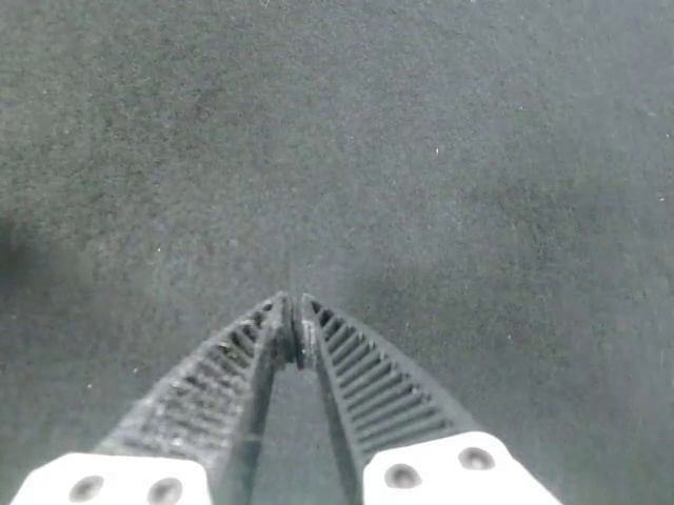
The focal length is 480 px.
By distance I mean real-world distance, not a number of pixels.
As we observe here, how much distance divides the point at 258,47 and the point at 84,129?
0.079 metres

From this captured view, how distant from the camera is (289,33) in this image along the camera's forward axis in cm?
21.1

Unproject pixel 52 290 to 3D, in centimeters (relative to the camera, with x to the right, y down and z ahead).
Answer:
(-9.8, 1.6, 16.8)

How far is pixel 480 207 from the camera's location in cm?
19.4

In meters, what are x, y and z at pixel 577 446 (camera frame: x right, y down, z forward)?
(0.088, 0.071, 0.170)

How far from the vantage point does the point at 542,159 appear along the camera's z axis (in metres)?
0.204

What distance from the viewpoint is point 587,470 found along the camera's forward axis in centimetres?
16.8

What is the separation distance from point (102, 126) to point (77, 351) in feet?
0.285

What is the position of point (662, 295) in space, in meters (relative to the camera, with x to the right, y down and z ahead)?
(0.132, 0.020, 0.191)

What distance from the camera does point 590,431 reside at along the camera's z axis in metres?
0.172

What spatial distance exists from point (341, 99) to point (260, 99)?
0.112 ft

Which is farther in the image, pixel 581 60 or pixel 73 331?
pixel 581 60

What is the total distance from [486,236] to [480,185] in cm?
2.2

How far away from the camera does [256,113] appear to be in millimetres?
197

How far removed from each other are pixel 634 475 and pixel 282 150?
0.580 ft

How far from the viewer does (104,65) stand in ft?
0.647

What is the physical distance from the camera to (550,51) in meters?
0.223

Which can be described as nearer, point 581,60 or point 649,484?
point 649,484

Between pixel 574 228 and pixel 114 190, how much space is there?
0.182 meters

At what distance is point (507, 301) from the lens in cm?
18.4
